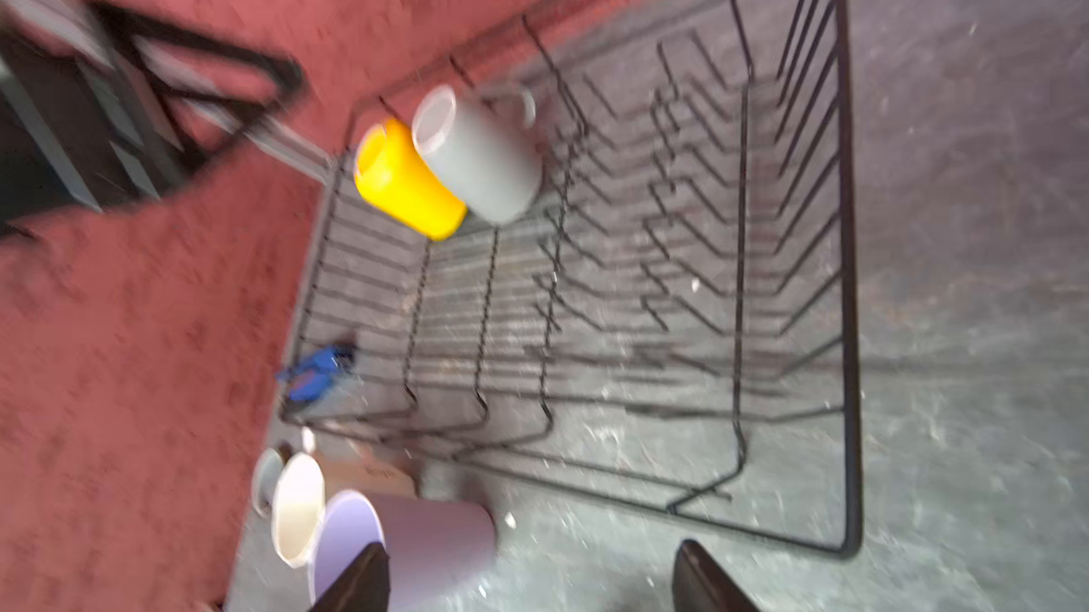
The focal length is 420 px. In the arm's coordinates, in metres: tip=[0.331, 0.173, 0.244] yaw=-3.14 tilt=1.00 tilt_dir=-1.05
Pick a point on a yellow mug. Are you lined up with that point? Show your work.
Yellow mug: at (401, 187)
Spot straight below the gripper: (741, 520)
Error right in the image ≈ -0.232 m
Error up in the image ≈ 0.275 m
Image right, in the arm's axes = (cos(yaw), sin(yaw)) = (cos(-3.14), sin(-3.14)) = (-1.000, -0.002)
Image up, in the arm's axes = (-sin(yaw), cos(yaw)) = (0.002, -1.000)
Move = error right * image right + error up * image up = -0.232 * (-1.000, -0.002) + 0.275 * (0.002, -1.000) = (0.233, -0.275) m
Goal = tip + move = (0.331, 0.173) + (0.233, -0.275) = (0.564, -0.102) m
Length of the move = sqrt(0.233^2 + (-0.275)^2) = 0.360 m
Lined up (within 0.02 m)? 0.360 >= 0.02, so no
